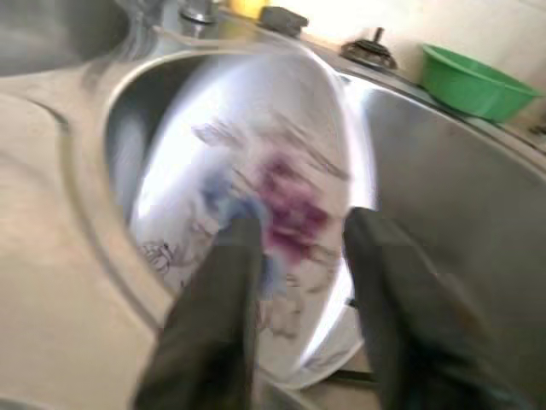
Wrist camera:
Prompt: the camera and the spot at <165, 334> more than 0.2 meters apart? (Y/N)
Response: N

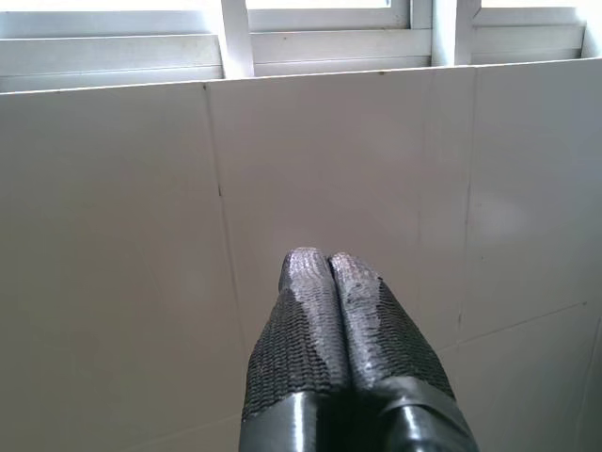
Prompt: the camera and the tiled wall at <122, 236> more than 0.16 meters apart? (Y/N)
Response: Y

